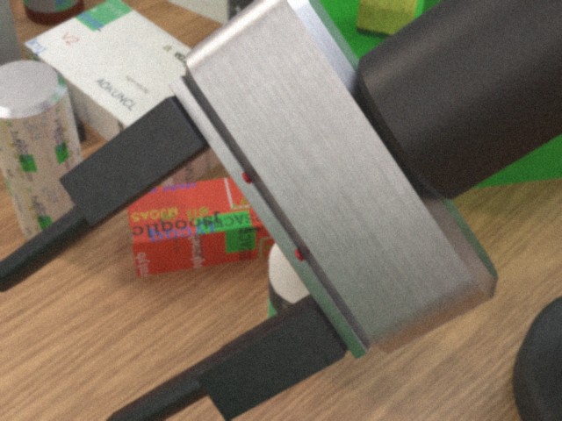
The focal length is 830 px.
**Question:** In this picture, how far from the camera is the can located at (36, 142)? (in cm) Answer in JSON.
**Answer:** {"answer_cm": 51.0}

**Question:** What's the spatial distance between the can located at (36, 142) and the spot at (87, 27)? (in cm) Answer in JSON.
**Answer:** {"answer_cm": 21.8}

**Question:** Distance of the spot at (530, 248) from the lens? (in cm) Answer in JSON.
**Answer:** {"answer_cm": 60.5}

**Question:** Farther one, the spot at (248, 369) or the spot at (87, 27)? Answer in JSON.
**Answer:** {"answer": "spot at (87, 27)"}

